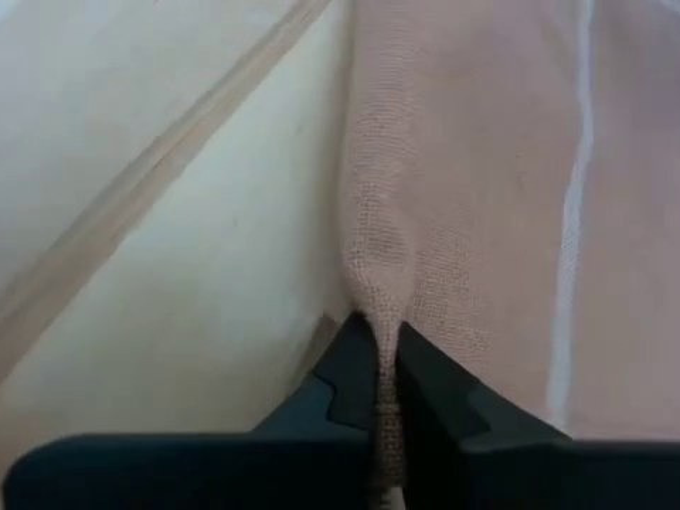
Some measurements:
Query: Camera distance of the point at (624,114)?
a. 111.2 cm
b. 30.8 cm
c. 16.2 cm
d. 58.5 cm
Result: c
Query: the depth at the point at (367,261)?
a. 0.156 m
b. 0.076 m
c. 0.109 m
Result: c
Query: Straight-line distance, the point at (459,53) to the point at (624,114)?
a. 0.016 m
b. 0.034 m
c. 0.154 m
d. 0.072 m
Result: d
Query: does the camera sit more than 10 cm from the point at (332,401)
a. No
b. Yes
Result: a
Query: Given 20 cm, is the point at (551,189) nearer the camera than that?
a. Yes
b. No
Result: a
